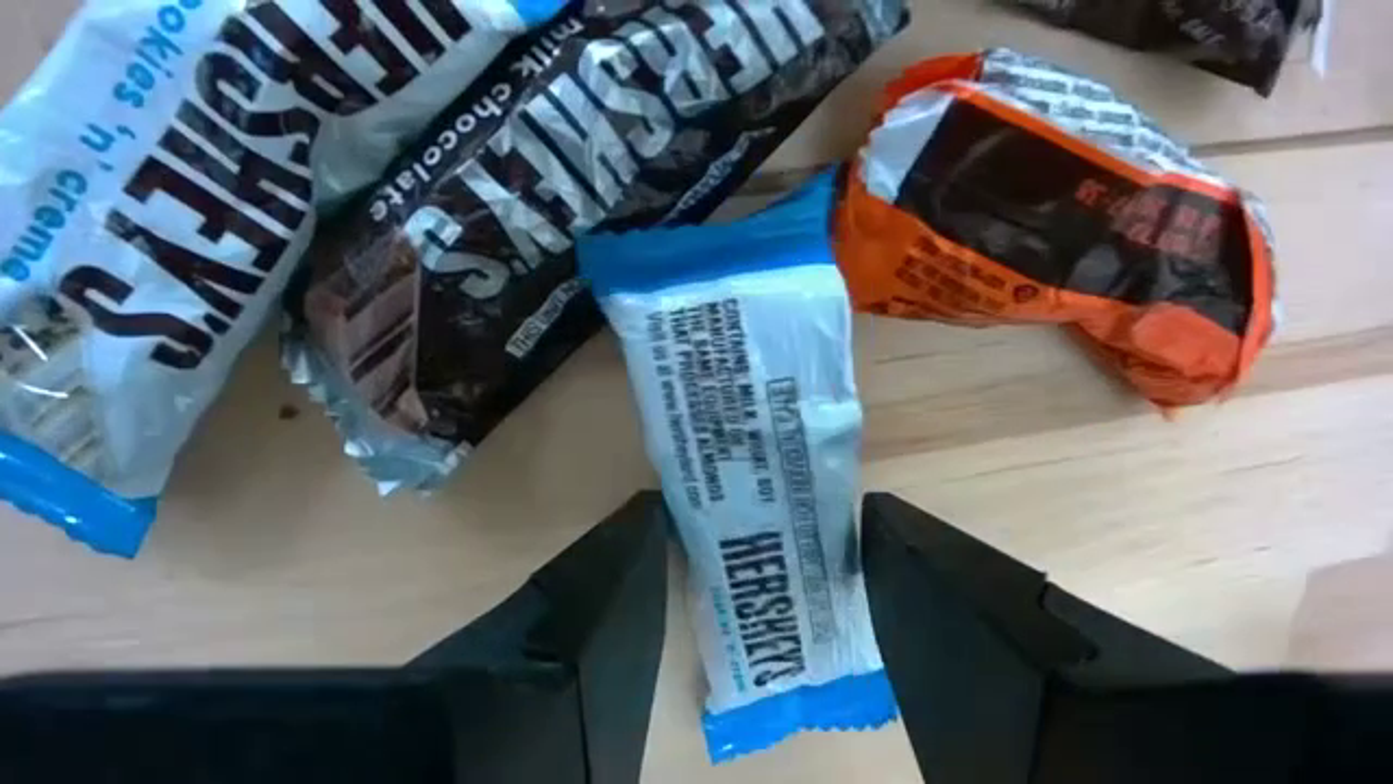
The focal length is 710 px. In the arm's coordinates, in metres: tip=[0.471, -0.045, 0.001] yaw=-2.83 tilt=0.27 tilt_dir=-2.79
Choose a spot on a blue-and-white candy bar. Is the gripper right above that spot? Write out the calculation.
Blue-and-white candy bar: at (752, 467)
Spot straight below the gripper: (767, 521)
Offset right in the image: about -0.006 m
Offset up in the image: about 0.016 m
Image right, in the arm's axes = (cos(yaw), sin(yaw)) = (cos(-2.83), sin(-2.83)) = (-0.952, -0.307)
Image up, in the arm's axes = (-sin(yaw), cos(yaw)) = (0.307, -0.952)
Move = offset right * image right + offset up * image up = -0.006 * (-0.952, -0.307) + 0.016 * (0.307, -0.952) = (0.011, -0.013) m
Goal = tip + move = (0.471, -0.045) + (0.011, -0.013) = (0.482, -0.058) m
Distance to move = sqrt(0.011^2 + (-0.013)^2) = 0.017 m
Lined up (within 0.02 m)? 0.017 < 0.02, so yes
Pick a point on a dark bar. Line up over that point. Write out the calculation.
Dark bar: at (490, 207)
Spot straight below the gripper: (767, 521)
Offset right in the image: about -0.036 m
Offset up in the image: about 0.049 m
Image right, in the arm's axes = (cos(yaw), sin(yaw)) = (cos(-2.83), sin(-2.83)) = (-0.952, -0.307)
Image up, in the arm's axes = (-sin(yaw), cos(yaw)) = (0.307, -0.952)
Move = offset right * image right + offset up * image up = -0.036 * (-0.952, -0.307) + 0.049 * (0.307, -0.952) = (0.049, -0.036) m
Goal = tip + move = (0.471, -0.045) + (0.049, -0.036) = (0.520, -0.081) m
Distance to move = sqrt(0.049^2 + (-0.036)^2) = 0.061 m
Lined up before the move (within 0.02 m)? 0.061 >= 0.02, so no
